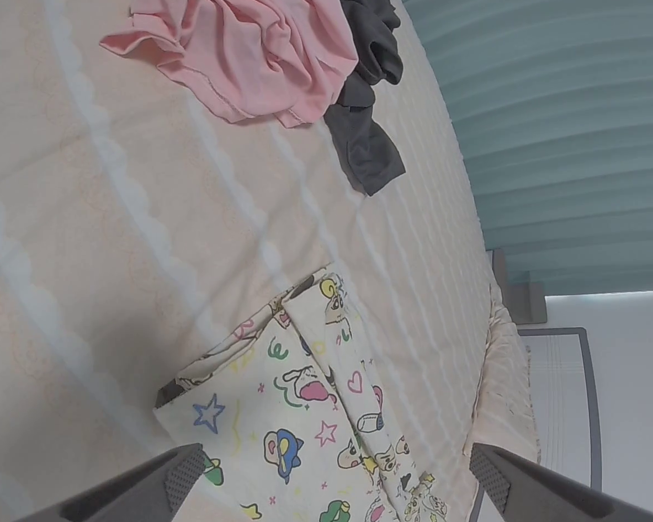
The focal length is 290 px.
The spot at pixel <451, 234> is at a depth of 71.0 centimeters.
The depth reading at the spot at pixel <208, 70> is 20.0 centimeters.
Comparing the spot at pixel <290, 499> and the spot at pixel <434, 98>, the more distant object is the spot at pixel <434, 98>.
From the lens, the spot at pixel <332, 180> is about 32.2 centimeters away.
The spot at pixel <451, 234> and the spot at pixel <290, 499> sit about 68.7 centimeters from each other.
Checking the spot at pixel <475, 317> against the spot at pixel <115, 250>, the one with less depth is the spot at pixel <115, 250>.
